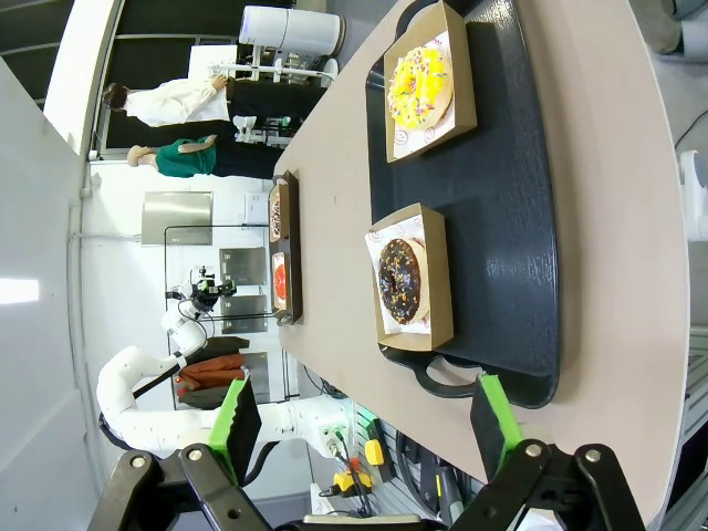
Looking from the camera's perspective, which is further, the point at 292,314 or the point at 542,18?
the point at 292,314

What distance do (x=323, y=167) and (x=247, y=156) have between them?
2.45 meters

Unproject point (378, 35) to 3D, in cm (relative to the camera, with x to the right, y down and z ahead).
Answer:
(3.6, -35.8, 53.0)

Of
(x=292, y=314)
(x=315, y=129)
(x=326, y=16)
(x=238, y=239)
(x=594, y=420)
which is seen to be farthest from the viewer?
(x=238, y=239)

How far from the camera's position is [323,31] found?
2778 mm

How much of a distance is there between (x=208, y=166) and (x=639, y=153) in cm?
298.3

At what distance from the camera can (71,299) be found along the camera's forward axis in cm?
333.3

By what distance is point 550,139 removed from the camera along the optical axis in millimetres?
273

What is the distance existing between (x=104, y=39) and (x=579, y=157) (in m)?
4.90

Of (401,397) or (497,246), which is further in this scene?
(401,397)

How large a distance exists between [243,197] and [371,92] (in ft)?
13.35

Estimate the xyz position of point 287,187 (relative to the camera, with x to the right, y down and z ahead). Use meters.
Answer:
(-0.171, -0.217, 0.983)

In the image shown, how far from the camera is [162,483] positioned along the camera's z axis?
0.09 m

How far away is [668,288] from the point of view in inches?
7.49

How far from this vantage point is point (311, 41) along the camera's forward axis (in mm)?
2812

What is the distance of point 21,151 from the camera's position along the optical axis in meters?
2.18

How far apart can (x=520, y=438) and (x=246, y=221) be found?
14.688 ft

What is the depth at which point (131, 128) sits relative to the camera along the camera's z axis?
12.524ft

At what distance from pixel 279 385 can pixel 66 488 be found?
8.728ft

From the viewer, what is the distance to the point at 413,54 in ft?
1.25

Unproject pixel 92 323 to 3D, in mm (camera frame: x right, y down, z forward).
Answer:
(-2844, 537, 3681)

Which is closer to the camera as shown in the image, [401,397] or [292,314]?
[401,397]

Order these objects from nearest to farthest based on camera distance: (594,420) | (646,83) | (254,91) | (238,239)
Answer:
1. (646,83)
2. (594,420)
3. (254,91)
4. (238,239)
